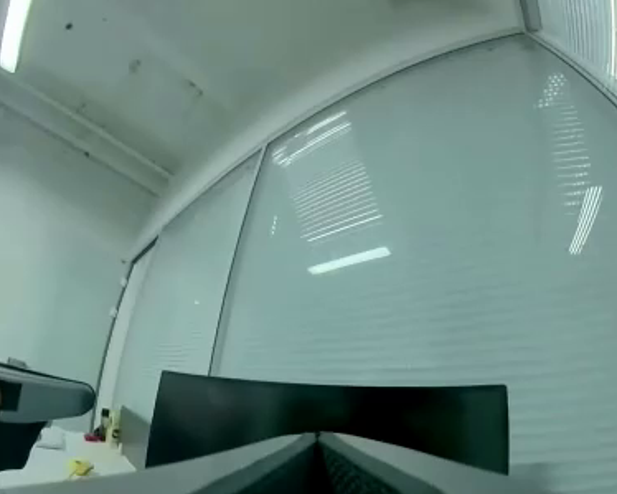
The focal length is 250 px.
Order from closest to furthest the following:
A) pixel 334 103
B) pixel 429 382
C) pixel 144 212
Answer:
pixel 429 382 < pixel 334 103 < pixel 144 212

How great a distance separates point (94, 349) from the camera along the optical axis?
191.1 centimetres

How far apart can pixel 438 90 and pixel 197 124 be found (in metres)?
2.557

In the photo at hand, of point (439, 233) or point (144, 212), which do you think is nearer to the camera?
point (439, 233)

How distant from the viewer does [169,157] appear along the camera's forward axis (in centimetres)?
288.1

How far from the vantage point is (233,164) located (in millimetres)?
1457

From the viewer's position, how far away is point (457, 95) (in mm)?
673

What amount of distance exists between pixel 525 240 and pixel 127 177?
373.7cm

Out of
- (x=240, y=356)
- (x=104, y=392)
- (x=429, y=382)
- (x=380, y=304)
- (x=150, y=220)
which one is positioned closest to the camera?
(x=429, y=382)

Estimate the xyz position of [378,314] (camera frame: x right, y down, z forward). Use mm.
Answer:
(141, 132, 474)

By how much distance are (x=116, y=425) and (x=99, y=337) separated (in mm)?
1504

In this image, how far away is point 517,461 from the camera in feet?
0.663

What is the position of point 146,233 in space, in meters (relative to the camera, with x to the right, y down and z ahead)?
(-1.648, -0.194, 2.350)

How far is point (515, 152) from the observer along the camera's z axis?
464 millimetres

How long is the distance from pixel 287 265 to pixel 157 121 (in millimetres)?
2807

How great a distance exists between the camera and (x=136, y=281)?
2.087 metres

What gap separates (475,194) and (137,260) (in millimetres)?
2914

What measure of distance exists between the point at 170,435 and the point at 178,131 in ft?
9.981

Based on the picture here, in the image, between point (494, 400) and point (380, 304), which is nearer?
point (494, 400)

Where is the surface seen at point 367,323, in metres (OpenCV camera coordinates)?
(0.119, 0.151, 0.480)

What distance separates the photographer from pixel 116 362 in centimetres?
156.6

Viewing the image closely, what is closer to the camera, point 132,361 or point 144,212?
point 132,361

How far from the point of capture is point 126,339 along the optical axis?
147.4 centimetres
